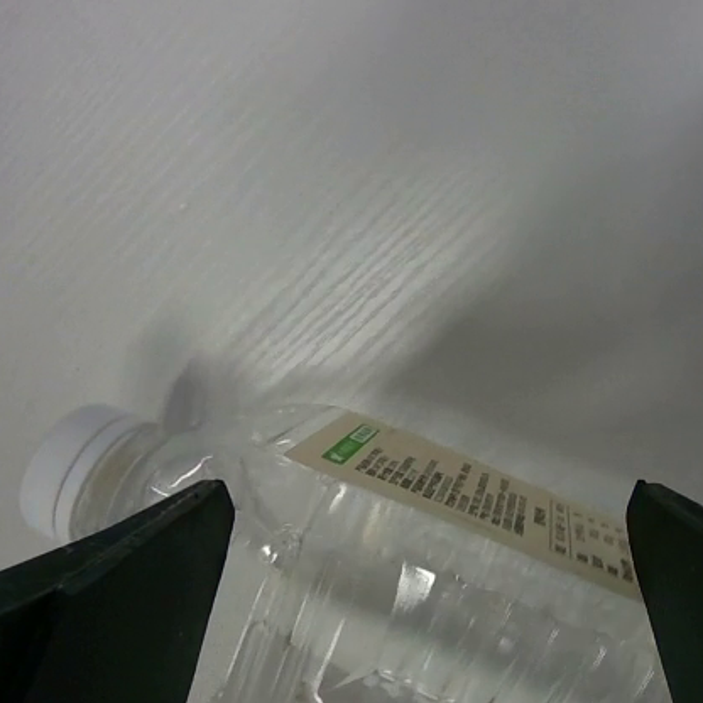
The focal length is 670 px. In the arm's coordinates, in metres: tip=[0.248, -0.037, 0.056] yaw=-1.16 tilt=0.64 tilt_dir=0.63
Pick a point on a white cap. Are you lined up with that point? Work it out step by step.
White cap: pixel (56, 497)
Spot straight below the gripper: (458, 427)
Gap right in the picture: about -0.100 m
Gap up in the picture: about -0.009 m
Picture right, in the arm's axes = (cos(yaw), sin(yaw)) = (cos(-1.16), sin(-1.16)) = (0.399, -0.917)
Picture up, in the arm's axes = (-sin(yaw), cos(yaw)) = (0.917, 0.399)
Move = gap right * picture right + gap up * picture up = -0.100 * (0.399, -0.917) + (-0.009) * (0.917, 0.399) = (-0.048, 0.088) m
Target = tip + move = (0.248, -0.037) + (-0.048, 0.088) = (0.200, 0.051) m
Distance to move = sqrt((-0.048)^2 + 0.088^2) = 0.100 m
Lined up (within 0.02 m)? 0.100 >= 0.02, so no
